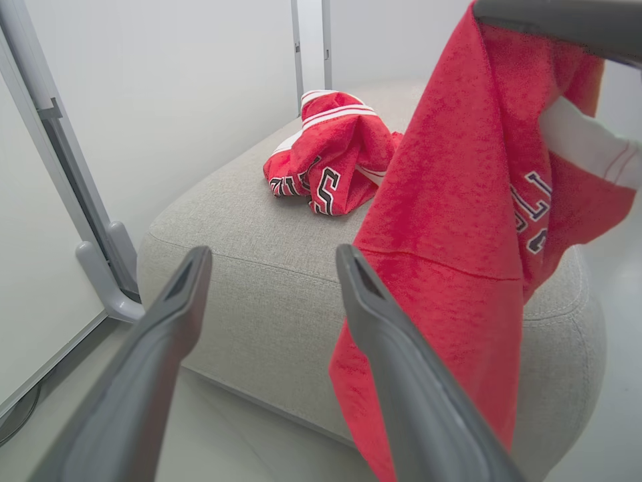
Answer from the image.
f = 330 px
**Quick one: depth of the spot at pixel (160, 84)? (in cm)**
about 71.7 cm

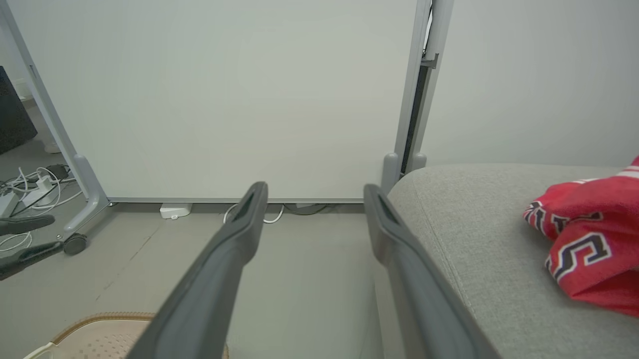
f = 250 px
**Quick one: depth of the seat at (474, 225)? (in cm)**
about 28.4 cm

